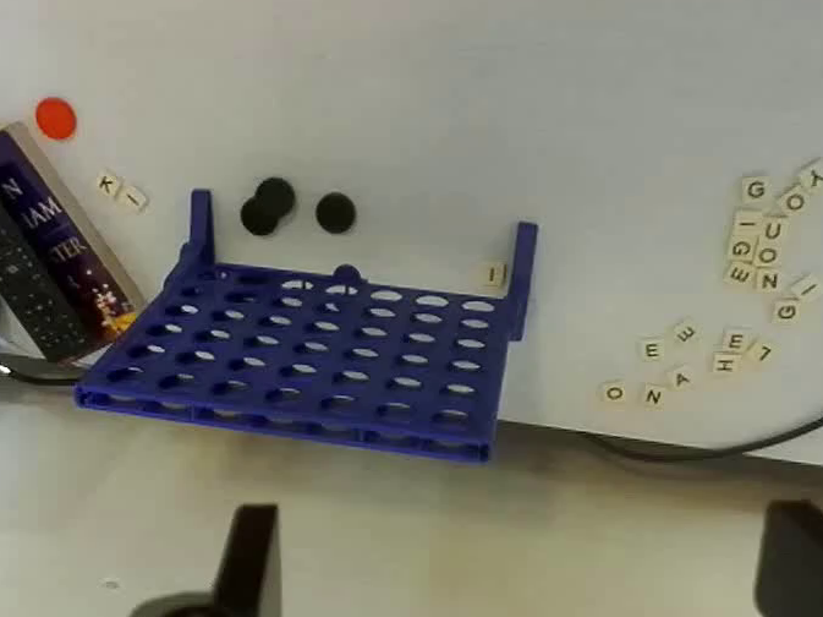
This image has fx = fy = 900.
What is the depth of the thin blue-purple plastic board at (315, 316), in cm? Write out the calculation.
Physical span ≈ 25.8 cm
Endpoints: (159, 295), (508, 344)
Span in the image = √((508 - 159)² + (344 - 295)²) = 352 px
Distance from the camera = focal length × physical span / span in the image = 900 × 25.8 / 352 = 66.0 cm
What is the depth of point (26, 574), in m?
0.68
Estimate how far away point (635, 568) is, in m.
0.71
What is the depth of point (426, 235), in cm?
72.3
